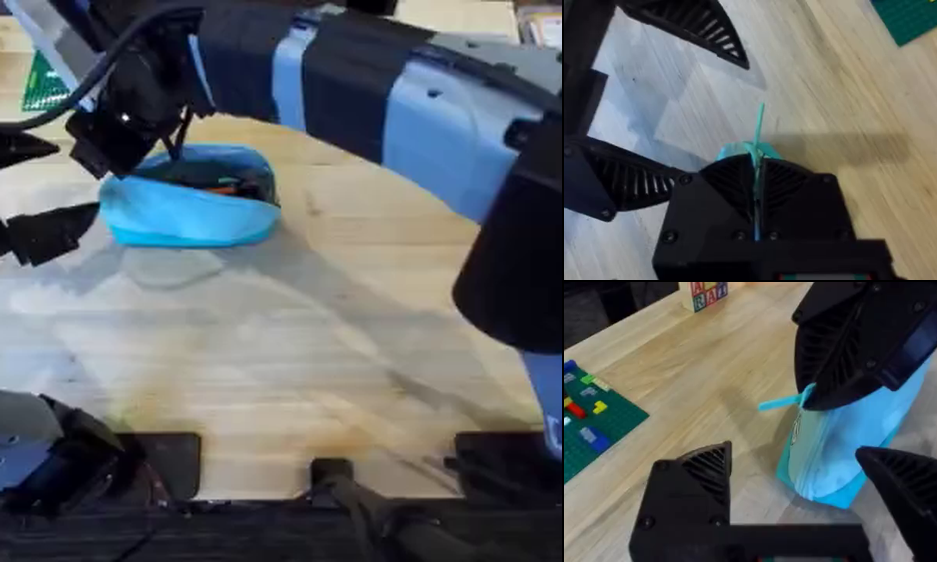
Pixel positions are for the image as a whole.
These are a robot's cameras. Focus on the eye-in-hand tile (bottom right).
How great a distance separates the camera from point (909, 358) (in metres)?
0.156

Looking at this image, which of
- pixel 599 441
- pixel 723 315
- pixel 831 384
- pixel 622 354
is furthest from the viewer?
pixel 723 315

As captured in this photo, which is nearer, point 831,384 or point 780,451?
point 831,384

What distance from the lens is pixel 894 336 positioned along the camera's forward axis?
0.153m

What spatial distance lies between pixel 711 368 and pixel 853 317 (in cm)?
25.0

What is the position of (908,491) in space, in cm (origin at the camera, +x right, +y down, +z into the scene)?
(9.3, 4.1, 17.2)

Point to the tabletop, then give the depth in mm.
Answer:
[683,383], 379 mm

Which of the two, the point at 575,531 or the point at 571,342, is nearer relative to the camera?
the point at 575,531

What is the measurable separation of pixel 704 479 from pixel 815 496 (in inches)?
5.62

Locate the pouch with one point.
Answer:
(854, 437)

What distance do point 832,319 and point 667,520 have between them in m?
0.166

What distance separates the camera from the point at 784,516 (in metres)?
0.266

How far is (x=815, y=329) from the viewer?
20.5 cm

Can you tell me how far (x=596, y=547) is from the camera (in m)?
0.243

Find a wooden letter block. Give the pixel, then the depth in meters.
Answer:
(702, 293), 0.488 meters

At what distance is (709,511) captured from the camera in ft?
0.356

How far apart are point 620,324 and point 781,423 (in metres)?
0.334

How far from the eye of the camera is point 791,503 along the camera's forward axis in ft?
0.898

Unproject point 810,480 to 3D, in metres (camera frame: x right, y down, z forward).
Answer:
(0.050, 0.049, 0.240)

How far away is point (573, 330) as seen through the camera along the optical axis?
6.517 feet
